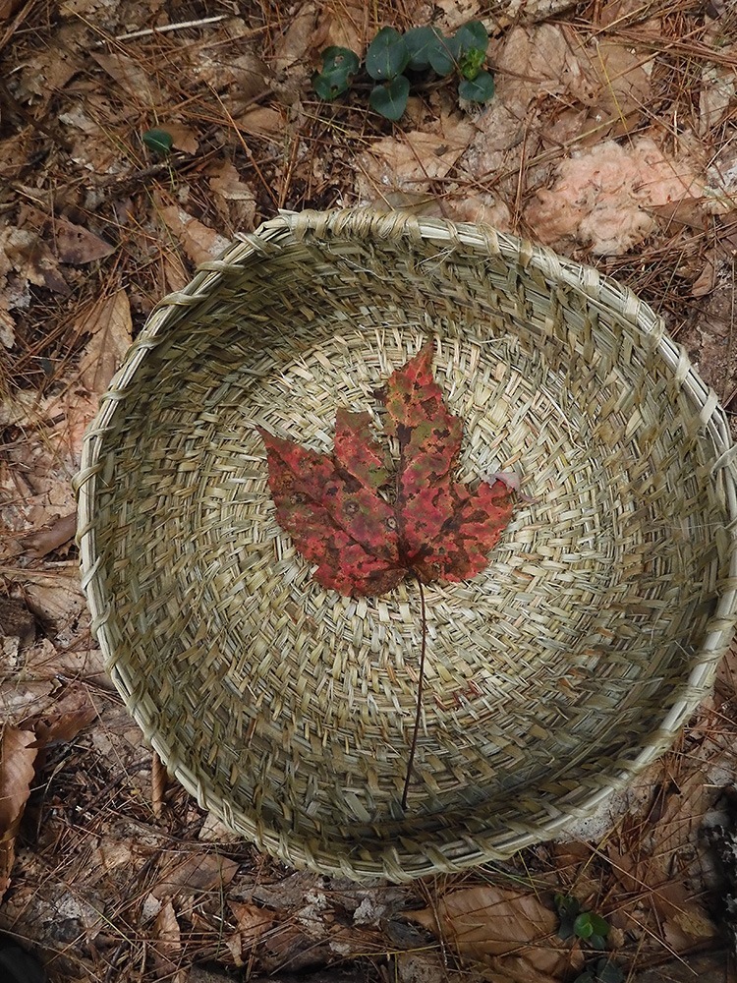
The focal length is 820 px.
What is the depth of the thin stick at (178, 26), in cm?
33.6
